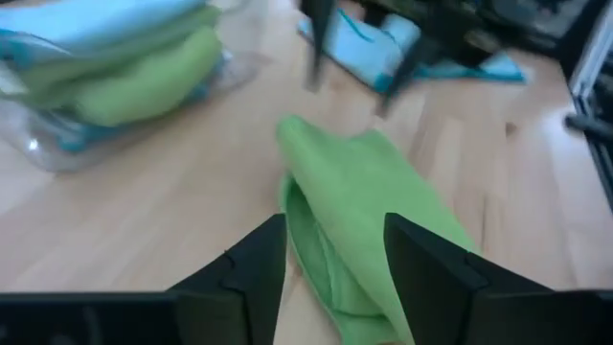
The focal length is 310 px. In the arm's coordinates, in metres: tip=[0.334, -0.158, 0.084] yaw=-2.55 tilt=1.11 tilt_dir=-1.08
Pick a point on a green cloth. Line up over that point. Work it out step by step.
Green cloth: at (346, 266)
Going straight down, the gripper lands at: (296, 321)
Error right in the image ≈ 0.028 m
Error up in the image ≈ 0.028 m
Image right, in the arm's axes = (cos(yaw), sin(yaw)) = (cos(-2.55), sin(-2.55)) = (-0.830, -0.558)
Image up, in the arm's axes = (-sin(yaw), cos(yaw)) = (0.558, -0.830)
Move = error right × image right + error up × image up = 0.028 × (-0.830, -0.558) + 0.028 × (0.558, -0.830) = (-0.008, -0.039) m
Goal = tip + move = (0.334, -0.158) + (-0.008, -0.039) = (0.326, -0.197) m
Length of the move = √((-0.008)² + (-0.039)²) = 0.040 m
Lined up to begin with (within 0.02 m)? 0.040 ≥ 0.02, so no
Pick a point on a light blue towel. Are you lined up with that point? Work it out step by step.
Light blue towel: at (367, 48)
Going straight down, the gripper lands at: (296, 321)
Error right in the image ≈ 0.083 m
Error up in the image ≈ 0.341 m
Image right, in the arm's axes = (cos(yaw), sin(yaw)) = (cos(-2.55), sin(-2.55)) = (-0.830, -0.558)
Image up, in the arm's axes = (-sin(yaw), cos(yaw)) = (0.558, -0.830)
Move = error right × image right + error up × image up = 0.083 × (-0.830, -0.558) + 0.341 × (0.558, -0.830) = (0.121, -0.329) m
Goal = tip + move = (0.334, -0.158) + (0.121, -0.329) = (0.455, -0.487) m
Length of the move = √(0.121² + (-0.329)²) = 0.351 m
Lined up (within 0.02 m)? 0.351 ≥ 0.02, so no
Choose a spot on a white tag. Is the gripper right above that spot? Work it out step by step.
White tag: at (13, 86)
Going straight down, the gripper lands at: (296, 321)
Error right in the image ≈ -0.184 m
Error up in the image ≈ 0.106 m
Image right, in the arm's axes = (cos(yaw), sin(yaw)) = (cos(-2.55), sin(-2.55)) = (-0.830, -0.558)
Image up, in the arm's axes = (-sin(yaw), cos(yaw)) = (0.558, -0.830)
Move = error right × image right + error up × image up = -0.184 × (-0.830, -0.558) + 0.106 × (0.558, -0.830) = (0.212, 0.015) m
Goal = tip + move = (0.334, -0.158) + (0.212, 0.015) = (0.546, -0.143) m
Length of the move = √(0.212² + 0.015²) = 0.213 m
Lined up (within 0.02 m)? 0.213 ≥ 0.02, so no
